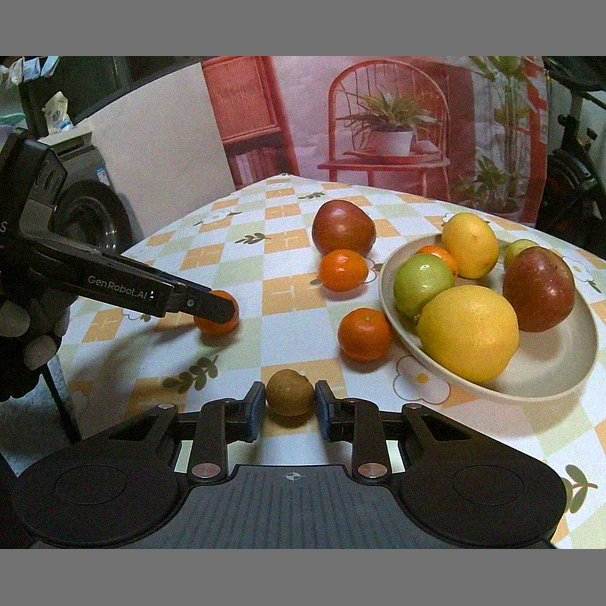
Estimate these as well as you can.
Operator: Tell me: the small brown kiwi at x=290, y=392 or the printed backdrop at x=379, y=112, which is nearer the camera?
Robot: small brown kiwi
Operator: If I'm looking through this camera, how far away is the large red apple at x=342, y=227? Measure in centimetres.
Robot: 23.8
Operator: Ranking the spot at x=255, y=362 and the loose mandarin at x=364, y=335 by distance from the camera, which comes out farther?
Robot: spot at x=255, y=362
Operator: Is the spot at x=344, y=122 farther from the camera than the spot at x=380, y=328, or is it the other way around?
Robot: spot at x=344, y=122
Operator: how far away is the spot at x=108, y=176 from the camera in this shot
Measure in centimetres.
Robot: 100.7
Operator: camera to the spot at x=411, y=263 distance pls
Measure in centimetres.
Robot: 18.5
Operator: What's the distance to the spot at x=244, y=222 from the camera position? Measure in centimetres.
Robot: 41.0
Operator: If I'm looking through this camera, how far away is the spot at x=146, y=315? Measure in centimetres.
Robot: 27.6
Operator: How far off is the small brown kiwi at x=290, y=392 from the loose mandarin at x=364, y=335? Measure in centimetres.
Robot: 6.4
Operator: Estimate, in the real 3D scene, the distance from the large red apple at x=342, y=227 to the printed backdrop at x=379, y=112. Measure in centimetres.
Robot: 72.6
